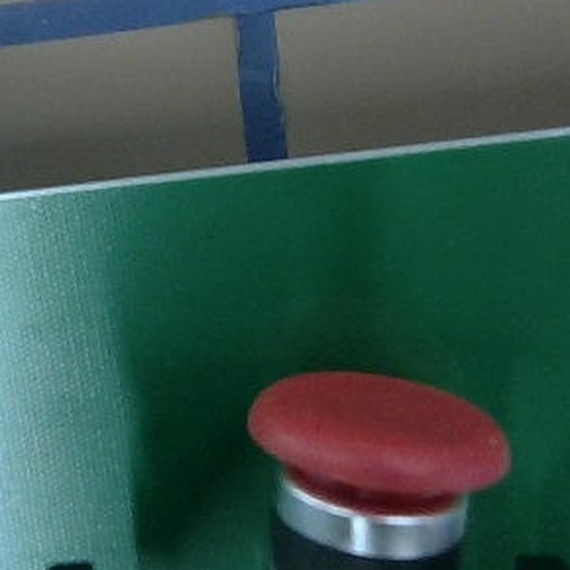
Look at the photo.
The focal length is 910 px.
Q: Please tell me how long the red button is.
[1] 0.020 m [2] 0.040 m
A: [2] 0.040 m
Q: What's the camera depth reading for the red button?
[1] 0.244 m [2] 0.435 m [3] 0.137 m
A: [3] 0.137 m
